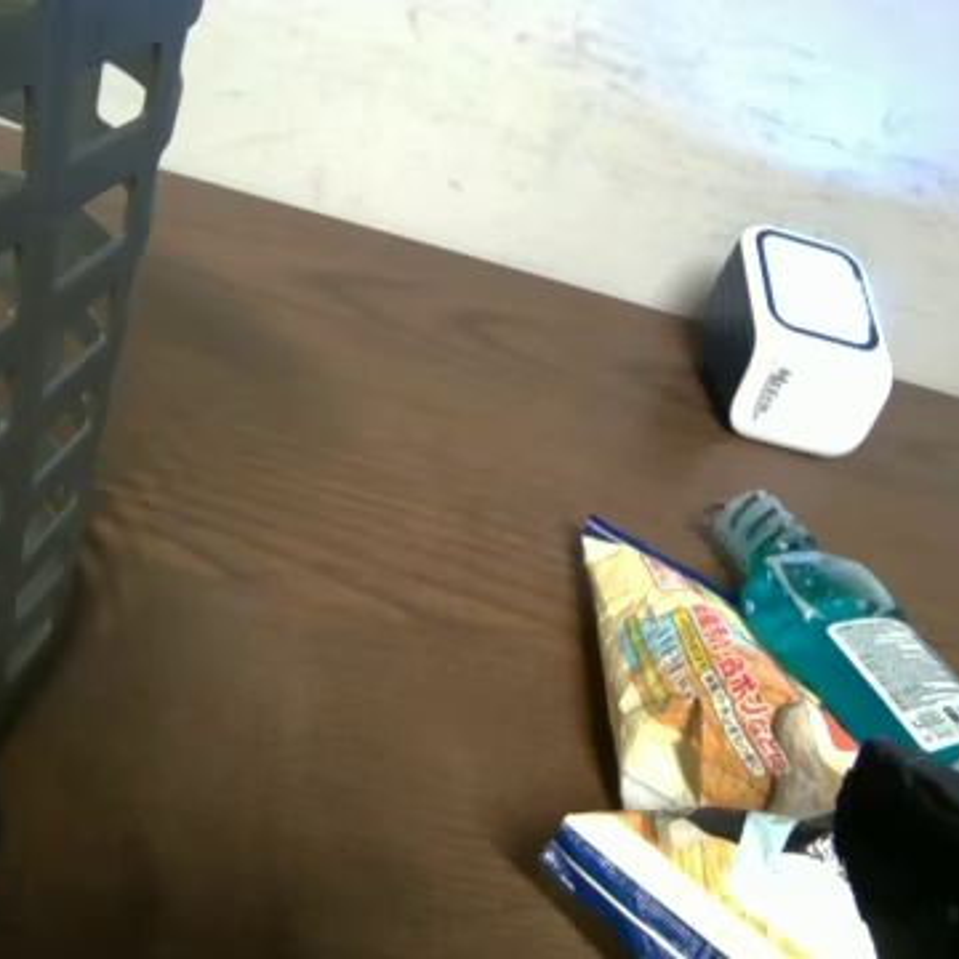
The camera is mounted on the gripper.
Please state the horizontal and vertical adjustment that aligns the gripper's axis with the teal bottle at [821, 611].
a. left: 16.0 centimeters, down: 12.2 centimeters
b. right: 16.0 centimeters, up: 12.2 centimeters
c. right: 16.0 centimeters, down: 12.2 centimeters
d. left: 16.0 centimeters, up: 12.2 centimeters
c
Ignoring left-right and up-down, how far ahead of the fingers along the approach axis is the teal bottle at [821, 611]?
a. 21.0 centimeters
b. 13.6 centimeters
a
